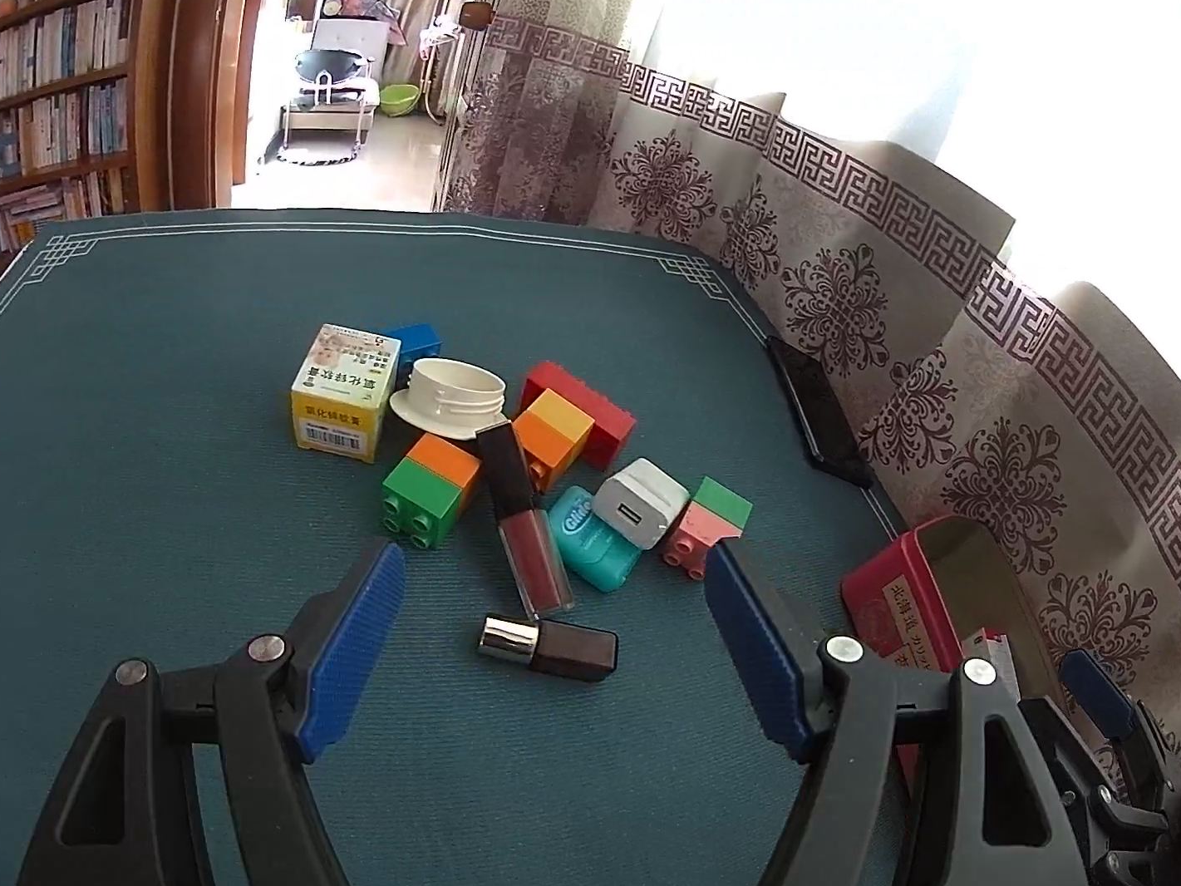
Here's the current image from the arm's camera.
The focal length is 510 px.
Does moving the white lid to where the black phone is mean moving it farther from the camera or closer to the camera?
Farther
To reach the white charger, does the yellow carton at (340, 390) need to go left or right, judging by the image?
Right
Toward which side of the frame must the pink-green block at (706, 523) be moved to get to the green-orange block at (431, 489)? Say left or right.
Left
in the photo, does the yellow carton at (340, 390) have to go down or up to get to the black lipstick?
Down
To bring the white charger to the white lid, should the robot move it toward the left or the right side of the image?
Left
